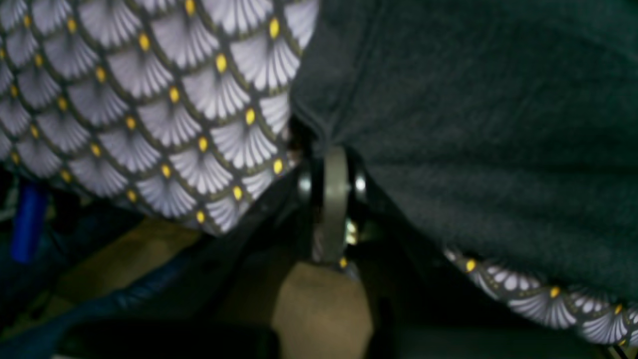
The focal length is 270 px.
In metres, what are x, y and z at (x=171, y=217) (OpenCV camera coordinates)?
(-0.083, 0.019, 0.146)

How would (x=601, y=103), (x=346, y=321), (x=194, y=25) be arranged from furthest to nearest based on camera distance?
(x=346, y=321) → (x=194, y=25) → (x=601, y=103)

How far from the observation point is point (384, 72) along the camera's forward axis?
0.108 metres

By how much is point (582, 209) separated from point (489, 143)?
0.046 metres

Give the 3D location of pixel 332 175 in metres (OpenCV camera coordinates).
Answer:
(0.003, -0.002, 0.097)

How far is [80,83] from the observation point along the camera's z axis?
133 millimetres

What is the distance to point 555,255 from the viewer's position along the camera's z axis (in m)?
0.114

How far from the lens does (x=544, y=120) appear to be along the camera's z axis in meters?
0.103

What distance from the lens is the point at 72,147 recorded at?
14.3cm

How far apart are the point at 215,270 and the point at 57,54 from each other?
0.154m

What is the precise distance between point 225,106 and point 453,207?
0.112 metres

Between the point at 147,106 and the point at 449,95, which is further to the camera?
the point at 147,106

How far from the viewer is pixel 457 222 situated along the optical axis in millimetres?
116

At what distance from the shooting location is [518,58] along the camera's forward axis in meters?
0.102

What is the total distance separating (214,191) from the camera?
0.455 feet

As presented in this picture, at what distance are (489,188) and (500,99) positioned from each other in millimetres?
36

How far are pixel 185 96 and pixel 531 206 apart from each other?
0.162 metres

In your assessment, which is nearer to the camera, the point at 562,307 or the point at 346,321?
the point at 562,307

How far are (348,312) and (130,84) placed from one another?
3.439 ft

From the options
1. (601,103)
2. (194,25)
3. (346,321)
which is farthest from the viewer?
(346,321)

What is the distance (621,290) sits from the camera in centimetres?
11.4

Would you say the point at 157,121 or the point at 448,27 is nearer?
the point at 448,27

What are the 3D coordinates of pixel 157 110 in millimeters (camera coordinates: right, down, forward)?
(-82, -35, 132)
